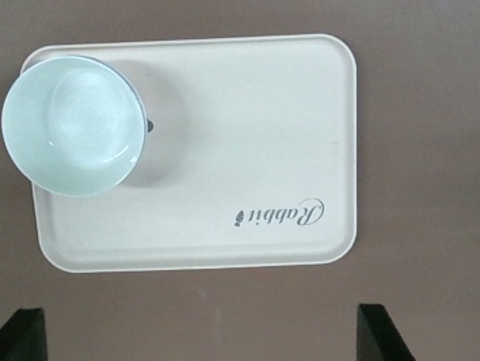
> where's the light blue cup at (72, 114) from the tool tip, lateral vertical and depth
In cm, please.
14.1cm to the left / 3.7cm up / 31.9cm forward
